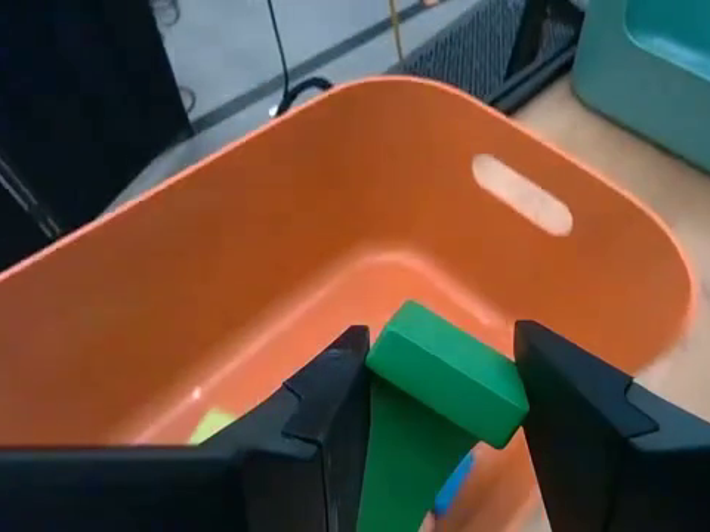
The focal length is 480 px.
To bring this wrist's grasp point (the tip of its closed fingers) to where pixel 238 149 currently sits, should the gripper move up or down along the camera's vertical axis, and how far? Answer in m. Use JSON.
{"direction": "up", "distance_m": 0.073}

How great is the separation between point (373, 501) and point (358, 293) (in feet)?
0.689

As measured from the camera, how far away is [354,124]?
0.262m

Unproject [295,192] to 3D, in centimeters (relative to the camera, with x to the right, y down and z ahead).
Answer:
(-3.1, -3.9, 26.1)

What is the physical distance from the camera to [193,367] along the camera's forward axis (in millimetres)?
275

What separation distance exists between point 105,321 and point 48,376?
3.1 cm

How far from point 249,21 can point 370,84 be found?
6.798ft

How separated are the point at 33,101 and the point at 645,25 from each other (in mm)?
1196

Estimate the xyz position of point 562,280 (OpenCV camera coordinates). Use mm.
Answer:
(112, 8, 248)

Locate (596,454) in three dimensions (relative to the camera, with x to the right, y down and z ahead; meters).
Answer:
(0.033, 0.026, 0.062)

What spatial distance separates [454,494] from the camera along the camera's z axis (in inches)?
8.89

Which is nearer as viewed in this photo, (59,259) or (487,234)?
(59,259)

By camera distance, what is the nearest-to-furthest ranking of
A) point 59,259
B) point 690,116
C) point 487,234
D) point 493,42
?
point 59,259, point 487,234, point 690,116, point 493,42

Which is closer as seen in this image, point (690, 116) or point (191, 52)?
point (690, 116)

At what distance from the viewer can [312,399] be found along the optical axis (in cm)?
7.0

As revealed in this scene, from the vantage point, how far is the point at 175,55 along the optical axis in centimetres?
189.6

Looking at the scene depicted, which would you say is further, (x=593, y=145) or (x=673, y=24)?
(x=673, y=24)

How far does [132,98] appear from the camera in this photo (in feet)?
4.375

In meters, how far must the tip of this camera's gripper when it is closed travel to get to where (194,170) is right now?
0.150

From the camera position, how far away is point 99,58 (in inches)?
47.63

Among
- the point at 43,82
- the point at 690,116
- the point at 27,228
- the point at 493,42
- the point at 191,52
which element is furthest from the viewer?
the point at 191,52

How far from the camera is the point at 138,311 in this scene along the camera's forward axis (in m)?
0.233

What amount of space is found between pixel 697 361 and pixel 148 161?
1.482 metres

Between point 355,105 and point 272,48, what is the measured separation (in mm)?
1878

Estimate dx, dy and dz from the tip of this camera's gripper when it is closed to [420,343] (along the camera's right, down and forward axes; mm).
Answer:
(-7, -6, -22)

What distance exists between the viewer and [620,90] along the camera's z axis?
0.378 metres

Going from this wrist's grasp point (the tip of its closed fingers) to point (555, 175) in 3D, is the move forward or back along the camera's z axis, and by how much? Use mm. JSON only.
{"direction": "forward", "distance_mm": 110}
